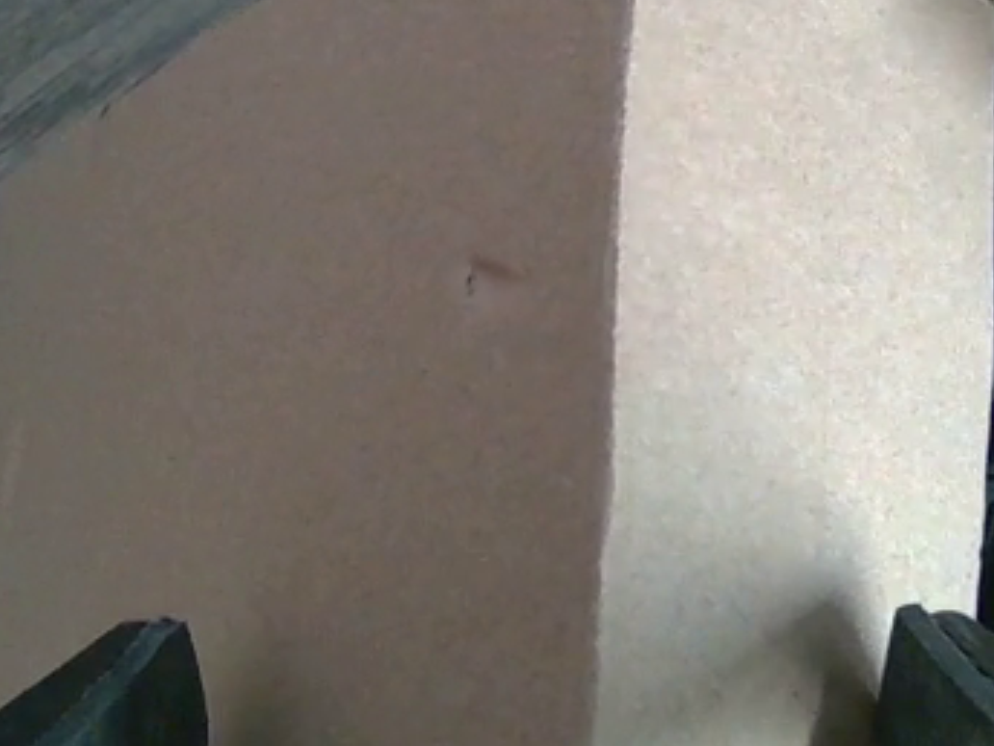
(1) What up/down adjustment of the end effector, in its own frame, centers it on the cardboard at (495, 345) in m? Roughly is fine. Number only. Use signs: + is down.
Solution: -0.03
